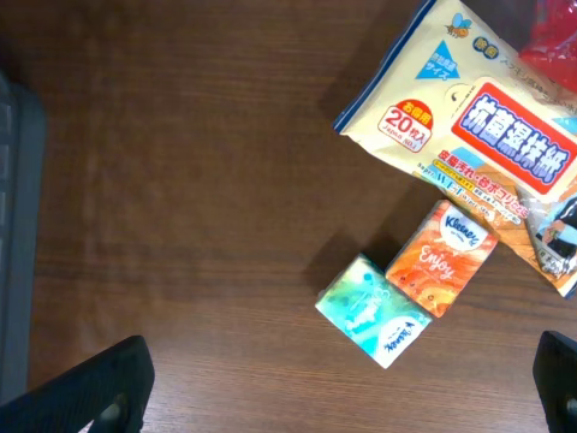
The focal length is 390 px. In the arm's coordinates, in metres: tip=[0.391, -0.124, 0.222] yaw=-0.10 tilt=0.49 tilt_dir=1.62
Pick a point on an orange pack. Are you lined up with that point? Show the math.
Orange pack: pixel (445, 253)
Spot straight below the gripper: (366, 270)
Offset right in the image ≈ 0.059 m
Offset up in the image ≈ 0.014 m
Image right, in the arm's axes = (cos(yaw), sin(yaw)) = (cos(-0.10), sin(-0.10)) = (0.995, -0.100)
Image up, in the arm's axes = (-sin(yaw), cos(yaw)) = (0.100, 0.995)
Move = offset right · image right + offset up · image up = 0.059 · (0.995, -0.100) + 0.014 · (0.100, 0.995) = (0.060, 0.008) m
Goal = tip + move = (0.391, -0.124) + (0.060, 0.008) = (0.451, -0.116) m
Distance to move = √(0.060² + 0.008²) = 0.061 m
Lined up (within 0.02 m)? 0.061 ≥ 0.02, so no
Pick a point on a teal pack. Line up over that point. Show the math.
Teal pack: pixel (362, 304)
Spot straight below the gripper: (366, 270)
Offset right in the image ≈ -0.003 m
Offset up in the image ≈ -0.026 m
Image right, in the arm's axes = (cos(yaw), sin(yaw)) = (cos(-0.10), sin(-0.10)) = (0.995, -0.100)
Image up, in the arm's axes = (-sin(yaw), cos(yaw)) = (0.100, 0.995)
Move = offset right · image right + offset up · image up = -0.003 · (0.995, -0.100) + (-0.026) · (0.100, 0.995) = (-0.006, -0.026) m
Goal = tip + move = (0.391, -0.124) + (-0.006, -0.026) = (0.385, -0.150) m
Distance to move = √((-0.006)² + (-0.026)²) = 0.027 m
Lined up already (within 0.02 m)? 0.027 ≥ 0.02, so no
